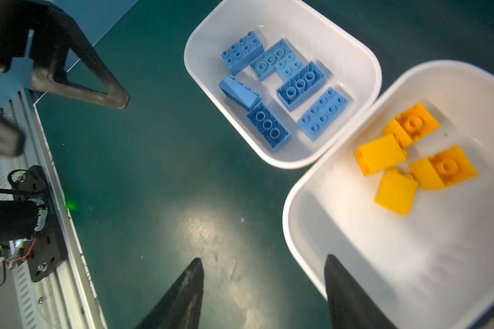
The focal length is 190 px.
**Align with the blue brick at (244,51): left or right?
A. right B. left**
B.

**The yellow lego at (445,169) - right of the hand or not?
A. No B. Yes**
B.

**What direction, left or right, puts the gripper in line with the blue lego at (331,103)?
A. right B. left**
A.

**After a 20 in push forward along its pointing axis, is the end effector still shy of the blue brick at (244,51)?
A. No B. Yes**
A.

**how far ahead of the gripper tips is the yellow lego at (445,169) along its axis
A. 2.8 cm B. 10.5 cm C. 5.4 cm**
B.

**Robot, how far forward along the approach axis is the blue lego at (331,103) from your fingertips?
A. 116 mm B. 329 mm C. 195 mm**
C.

